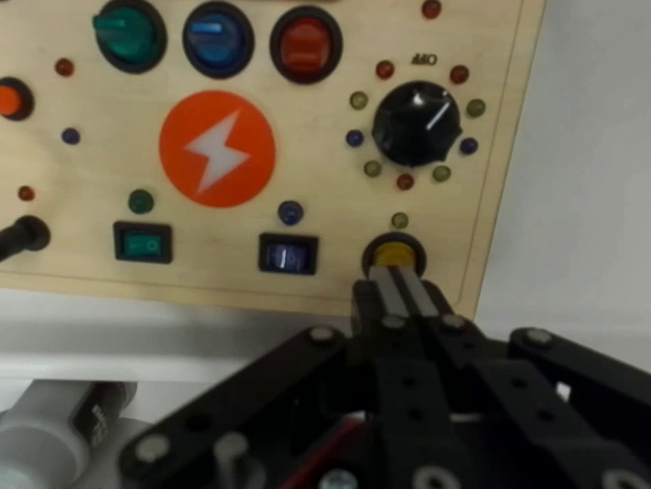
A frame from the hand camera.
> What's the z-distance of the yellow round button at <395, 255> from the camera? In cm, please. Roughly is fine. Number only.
17
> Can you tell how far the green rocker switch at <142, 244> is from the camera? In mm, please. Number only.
176
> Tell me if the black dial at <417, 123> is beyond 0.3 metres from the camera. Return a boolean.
false
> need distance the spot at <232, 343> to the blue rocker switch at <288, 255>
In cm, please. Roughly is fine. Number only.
6
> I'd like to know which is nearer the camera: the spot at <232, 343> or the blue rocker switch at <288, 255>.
blue rocker switch at <288, 255>
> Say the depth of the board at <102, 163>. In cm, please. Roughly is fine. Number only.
17
